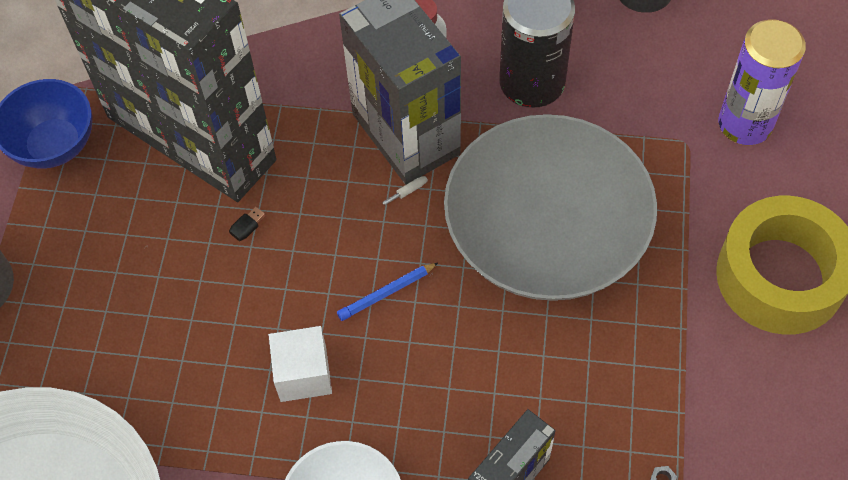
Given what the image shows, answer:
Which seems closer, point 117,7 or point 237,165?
point 117,7

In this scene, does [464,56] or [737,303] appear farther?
[464,56]

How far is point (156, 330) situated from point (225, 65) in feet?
0.84

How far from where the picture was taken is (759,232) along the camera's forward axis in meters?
1.11

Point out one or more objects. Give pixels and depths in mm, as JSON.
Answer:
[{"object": "bowl", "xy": [550, 207], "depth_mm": 1153}, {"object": "block", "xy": [300, 364], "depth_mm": 1039}]

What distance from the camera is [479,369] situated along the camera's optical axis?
3.549ft

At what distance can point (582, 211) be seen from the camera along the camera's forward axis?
1.15m

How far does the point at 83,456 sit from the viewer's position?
104.9 centimetres

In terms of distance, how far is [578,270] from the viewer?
1119mm

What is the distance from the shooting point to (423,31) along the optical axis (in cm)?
106.1

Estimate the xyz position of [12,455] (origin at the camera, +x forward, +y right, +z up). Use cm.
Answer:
(105.1, -35.3, -18.5)

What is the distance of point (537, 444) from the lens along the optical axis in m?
0.97

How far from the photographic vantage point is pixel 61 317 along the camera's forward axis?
111.6cm

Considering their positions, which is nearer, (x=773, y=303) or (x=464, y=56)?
(x=773, y=303)

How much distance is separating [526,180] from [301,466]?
0.35 m

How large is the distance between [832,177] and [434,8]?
0.41 meters

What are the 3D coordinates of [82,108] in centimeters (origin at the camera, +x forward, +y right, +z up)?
(119.7, -33.4, 12.9)

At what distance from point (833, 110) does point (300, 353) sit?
1.895ft
